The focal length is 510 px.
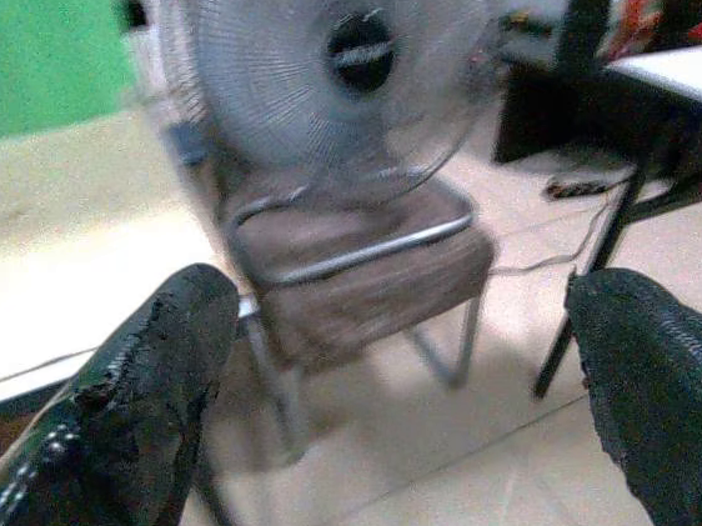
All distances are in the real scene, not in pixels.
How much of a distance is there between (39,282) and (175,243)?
0.08 meters

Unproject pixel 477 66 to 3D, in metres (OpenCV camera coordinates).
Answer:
(0.181, -0.280, 0.708)

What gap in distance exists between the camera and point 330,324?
2.452 feet

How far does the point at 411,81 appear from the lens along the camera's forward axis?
66.7 centimetres

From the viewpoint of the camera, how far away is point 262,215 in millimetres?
870

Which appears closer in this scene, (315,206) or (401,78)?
(401,78)

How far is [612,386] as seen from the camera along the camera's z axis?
8.3cm

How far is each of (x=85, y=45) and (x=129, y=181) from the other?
0.16 metres

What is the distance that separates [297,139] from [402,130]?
155mm

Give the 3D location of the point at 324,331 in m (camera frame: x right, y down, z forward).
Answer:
(-0.039, 0.100, 0.747)

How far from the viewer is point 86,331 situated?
0.29m

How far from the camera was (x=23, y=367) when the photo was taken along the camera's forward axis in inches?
10.69

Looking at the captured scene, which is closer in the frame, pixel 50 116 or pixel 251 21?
pixel 50 116

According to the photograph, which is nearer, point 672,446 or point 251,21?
point 672,446

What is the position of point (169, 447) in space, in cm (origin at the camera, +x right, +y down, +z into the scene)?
(-2.5, 2.5, 7.0)

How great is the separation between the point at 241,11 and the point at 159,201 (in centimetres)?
31.2

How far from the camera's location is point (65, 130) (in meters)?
0.50

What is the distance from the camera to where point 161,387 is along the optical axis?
0.07 m

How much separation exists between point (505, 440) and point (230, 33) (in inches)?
32.99

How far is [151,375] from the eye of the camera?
69mm

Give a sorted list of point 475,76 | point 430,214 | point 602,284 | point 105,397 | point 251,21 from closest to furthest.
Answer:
point 105,397 → point 602,284 → point 251,21 → point 475,76 → point 430,214

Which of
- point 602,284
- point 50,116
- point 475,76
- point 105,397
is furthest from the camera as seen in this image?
point 475,76

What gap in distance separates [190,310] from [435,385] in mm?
1033
